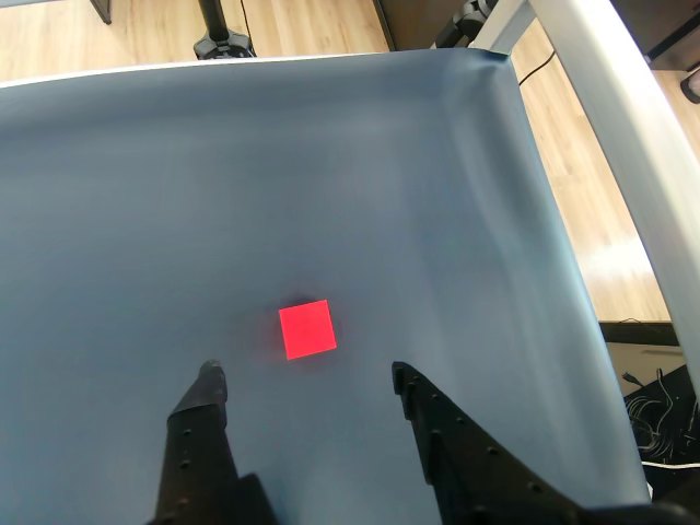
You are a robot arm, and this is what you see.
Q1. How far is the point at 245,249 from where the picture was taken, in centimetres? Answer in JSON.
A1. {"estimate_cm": 19.4}

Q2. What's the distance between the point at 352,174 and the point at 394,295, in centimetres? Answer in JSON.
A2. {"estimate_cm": 9.9}

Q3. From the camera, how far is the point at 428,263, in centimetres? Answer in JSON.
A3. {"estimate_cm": 20.5}

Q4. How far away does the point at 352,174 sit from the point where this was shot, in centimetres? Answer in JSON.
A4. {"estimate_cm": 21.1}

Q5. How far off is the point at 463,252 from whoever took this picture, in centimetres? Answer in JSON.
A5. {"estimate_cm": 20.9}

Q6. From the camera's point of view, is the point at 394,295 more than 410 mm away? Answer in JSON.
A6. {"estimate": false}

